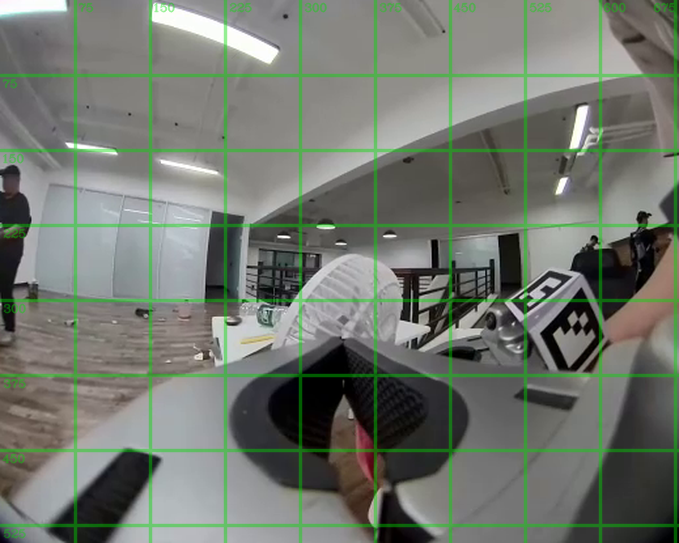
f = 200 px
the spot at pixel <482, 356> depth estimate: 16 cm
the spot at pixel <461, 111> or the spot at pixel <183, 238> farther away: the spot at pixel <183, 238>
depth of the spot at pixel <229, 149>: 346 cm
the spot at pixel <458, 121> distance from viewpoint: 111 cm
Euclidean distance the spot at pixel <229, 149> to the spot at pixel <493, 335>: 499 cm
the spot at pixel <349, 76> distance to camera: 181 cm
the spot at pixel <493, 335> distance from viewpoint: 16 cm
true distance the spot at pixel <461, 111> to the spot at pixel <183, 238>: 526 cm
